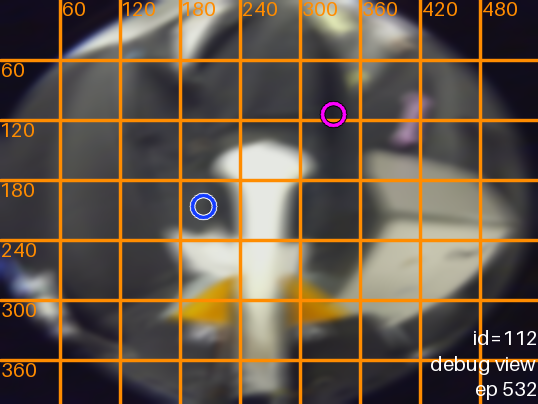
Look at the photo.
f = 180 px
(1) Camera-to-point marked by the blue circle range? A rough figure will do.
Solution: Around 307 millimeters.
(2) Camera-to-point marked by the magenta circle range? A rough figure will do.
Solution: Around 231 millimeters.
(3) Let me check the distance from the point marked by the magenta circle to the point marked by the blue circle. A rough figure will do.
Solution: Around 279 millimeters.
